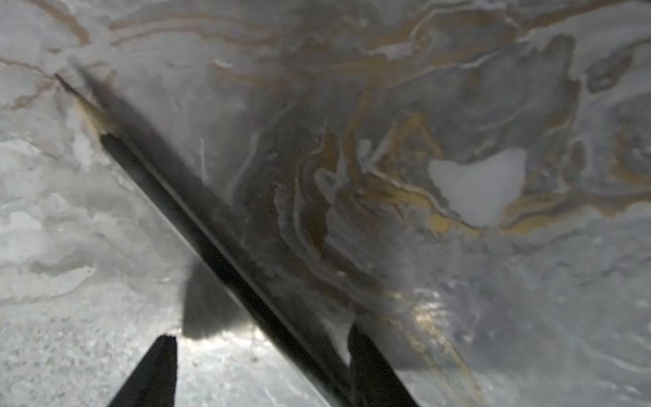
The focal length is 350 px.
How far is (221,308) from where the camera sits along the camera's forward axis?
98 millimetres

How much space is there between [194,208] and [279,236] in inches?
0.93

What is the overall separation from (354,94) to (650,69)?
0.06 metres

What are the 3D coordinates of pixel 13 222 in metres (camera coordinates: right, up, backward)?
(-0.091, -0.006, -0.089)

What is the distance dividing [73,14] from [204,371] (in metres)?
0.10

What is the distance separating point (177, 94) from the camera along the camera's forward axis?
0.08 m

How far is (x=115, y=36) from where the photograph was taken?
7.5cm

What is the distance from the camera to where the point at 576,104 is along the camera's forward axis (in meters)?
0.09

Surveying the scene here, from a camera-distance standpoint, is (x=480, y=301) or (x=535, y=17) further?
(x=480, y=301)

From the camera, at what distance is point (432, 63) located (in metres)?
0.08

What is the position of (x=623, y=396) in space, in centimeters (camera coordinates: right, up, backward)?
(7.2, -4.4, -10.8)

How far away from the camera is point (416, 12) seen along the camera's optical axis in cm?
7.7

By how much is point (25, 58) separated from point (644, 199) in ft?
0.50

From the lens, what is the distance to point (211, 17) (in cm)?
7.5

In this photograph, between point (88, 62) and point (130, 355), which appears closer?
point (88, 62)

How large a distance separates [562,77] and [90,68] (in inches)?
4.34

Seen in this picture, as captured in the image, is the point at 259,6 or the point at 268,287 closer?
the point at 259,6

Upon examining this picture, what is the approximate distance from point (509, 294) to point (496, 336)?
11 millimetres

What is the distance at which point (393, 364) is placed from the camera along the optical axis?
0.343 feet

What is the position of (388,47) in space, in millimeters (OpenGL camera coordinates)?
(14, 33, -79)

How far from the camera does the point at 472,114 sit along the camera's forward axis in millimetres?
84
